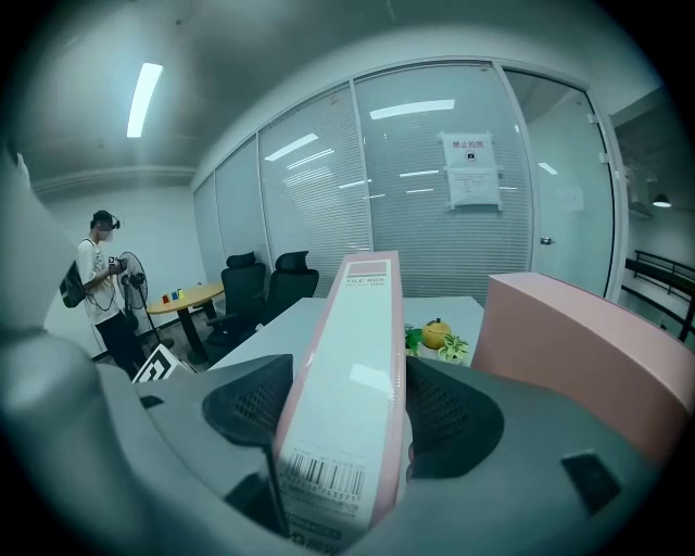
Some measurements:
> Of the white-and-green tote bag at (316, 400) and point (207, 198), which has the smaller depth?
not visible
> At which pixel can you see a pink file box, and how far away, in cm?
(351, 348), 8.8 cm
